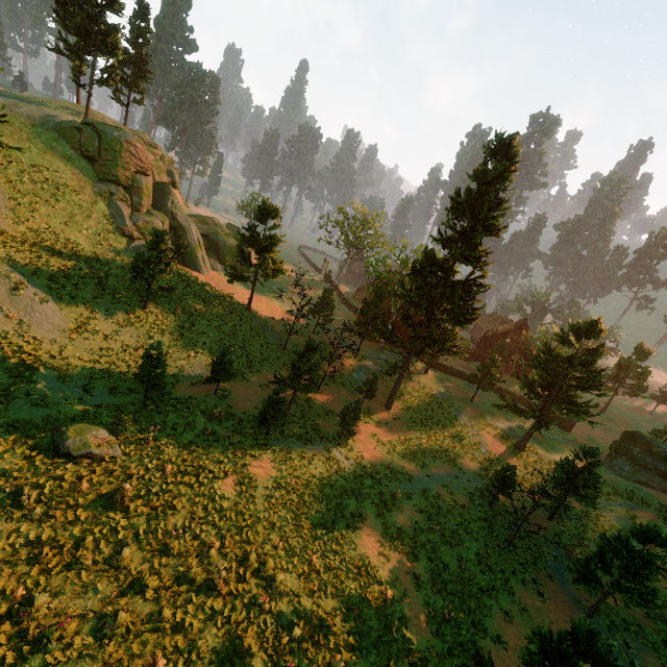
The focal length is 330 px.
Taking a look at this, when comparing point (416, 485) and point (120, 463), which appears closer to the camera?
point (120, 463)

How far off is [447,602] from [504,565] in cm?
524

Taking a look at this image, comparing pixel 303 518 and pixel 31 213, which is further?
pixel 31 213

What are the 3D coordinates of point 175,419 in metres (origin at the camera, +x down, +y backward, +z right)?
(4.73, -18.36, -8.69)

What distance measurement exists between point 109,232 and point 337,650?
35.8 metres

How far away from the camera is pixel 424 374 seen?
41.8m

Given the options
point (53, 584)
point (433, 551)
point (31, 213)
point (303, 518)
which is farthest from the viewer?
point (31, 213)

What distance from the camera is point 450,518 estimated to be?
2095 cm

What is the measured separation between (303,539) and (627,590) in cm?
1510

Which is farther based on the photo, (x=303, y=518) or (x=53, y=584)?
(x=303, y=518)

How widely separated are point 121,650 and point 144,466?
7032mm

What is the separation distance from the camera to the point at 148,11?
46094 millimetres

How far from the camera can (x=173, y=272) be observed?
32.8 meters

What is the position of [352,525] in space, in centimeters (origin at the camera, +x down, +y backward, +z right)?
(982, -1703, 98)

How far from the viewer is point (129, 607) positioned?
30.1 ft

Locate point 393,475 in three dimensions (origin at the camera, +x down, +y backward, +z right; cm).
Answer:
(1026, -2406, 432)

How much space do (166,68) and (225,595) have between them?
10557 cm

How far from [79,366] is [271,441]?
1146 centimetres

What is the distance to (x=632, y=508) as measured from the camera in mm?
26375

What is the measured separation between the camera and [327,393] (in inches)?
1236

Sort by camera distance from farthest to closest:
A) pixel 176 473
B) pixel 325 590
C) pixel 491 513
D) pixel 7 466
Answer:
1. pixel 491 513
2. pixel 176 473
3. pixel 325 590
4. pixel 7 466

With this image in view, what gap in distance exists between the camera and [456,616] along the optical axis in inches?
588

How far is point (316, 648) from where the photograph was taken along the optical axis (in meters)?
10.8
